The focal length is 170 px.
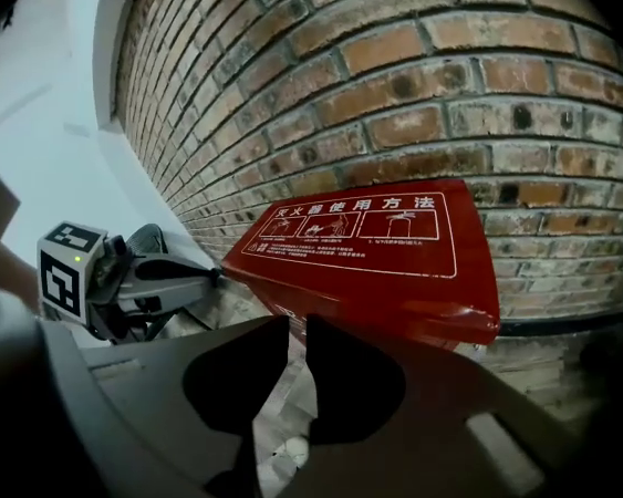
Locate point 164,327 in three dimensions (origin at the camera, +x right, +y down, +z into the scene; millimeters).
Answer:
(-1184, 675, 1024)

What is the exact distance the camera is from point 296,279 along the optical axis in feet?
0.58

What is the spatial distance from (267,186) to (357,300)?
0.36 meters

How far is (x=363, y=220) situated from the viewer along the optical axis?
19.8 cm

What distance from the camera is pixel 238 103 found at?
25.3 centimetres

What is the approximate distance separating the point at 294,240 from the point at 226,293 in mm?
1085

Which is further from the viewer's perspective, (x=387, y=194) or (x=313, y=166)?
(x=313, y=166)

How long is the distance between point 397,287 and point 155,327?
5.466 feet

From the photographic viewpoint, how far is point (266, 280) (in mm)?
197

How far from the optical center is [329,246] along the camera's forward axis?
192 mm

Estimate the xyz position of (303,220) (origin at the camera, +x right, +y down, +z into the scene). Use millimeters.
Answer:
(-12, -44, 256)

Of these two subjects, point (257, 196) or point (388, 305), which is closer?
point (388, 305)

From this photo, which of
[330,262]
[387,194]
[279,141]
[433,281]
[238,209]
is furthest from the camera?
[238,209]

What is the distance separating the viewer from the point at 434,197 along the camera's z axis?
17.3cm

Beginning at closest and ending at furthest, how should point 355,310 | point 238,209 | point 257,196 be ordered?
point 355,310, point 257,196, point 238,209

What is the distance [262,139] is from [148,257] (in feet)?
0.99

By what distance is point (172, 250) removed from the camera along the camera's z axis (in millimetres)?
986

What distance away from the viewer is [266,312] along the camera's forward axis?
0.84 m

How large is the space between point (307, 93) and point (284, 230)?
0.751 feet

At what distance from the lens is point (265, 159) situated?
337mm

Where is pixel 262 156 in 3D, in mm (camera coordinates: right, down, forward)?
(-108, -208, 333)

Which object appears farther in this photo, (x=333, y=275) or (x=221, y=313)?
(x=221, y=313)

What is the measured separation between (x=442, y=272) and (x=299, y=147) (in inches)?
11.73
